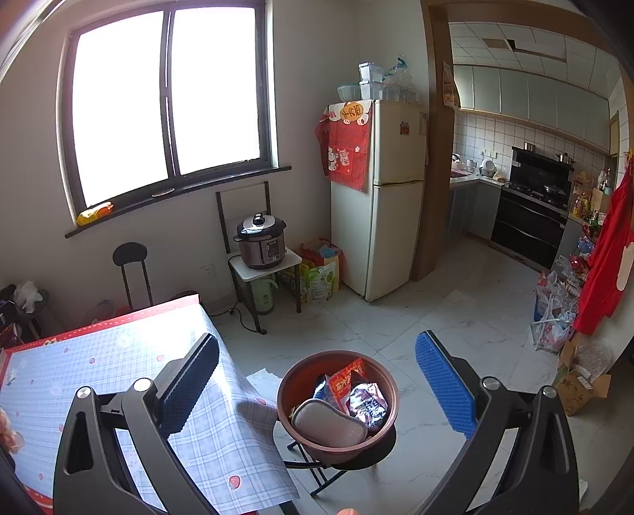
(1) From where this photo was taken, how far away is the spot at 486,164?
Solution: 2.46 m
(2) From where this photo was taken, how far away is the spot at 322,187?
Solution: 1.85 m
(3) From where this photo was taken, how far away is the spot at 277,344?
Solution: 1.47 m
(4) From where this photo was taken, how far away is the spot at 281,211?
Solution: 1.75 m
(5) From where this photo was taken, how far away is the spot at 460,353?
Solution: 1.30 m
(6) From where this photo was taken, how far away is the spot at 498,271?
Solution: 2.05 m
